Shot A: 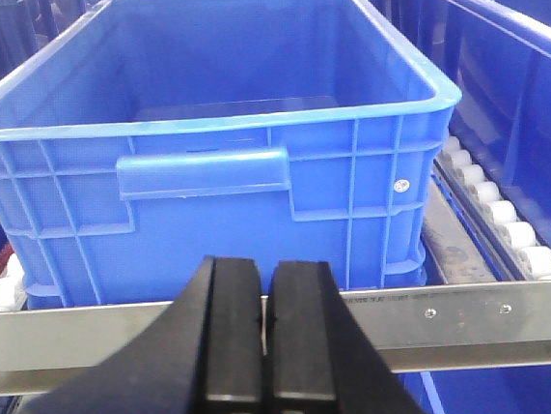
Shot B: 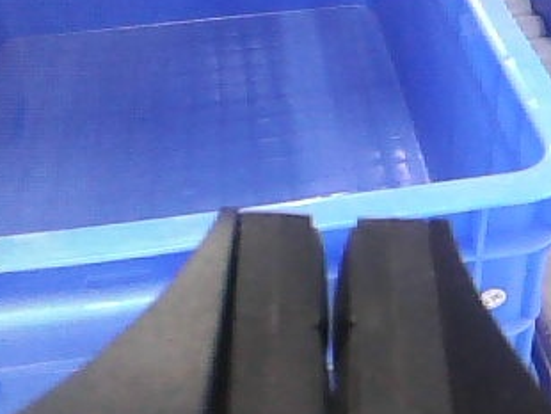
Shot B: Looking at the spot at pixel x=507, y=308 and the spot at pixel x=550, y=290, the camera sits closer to the spot at pixel x=507, y=308.
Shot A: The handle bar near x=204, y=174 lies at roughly 28.5 centimeters from the camera.
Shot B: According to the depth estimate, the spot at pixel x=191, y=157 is 55.6 centimeters from the camera.
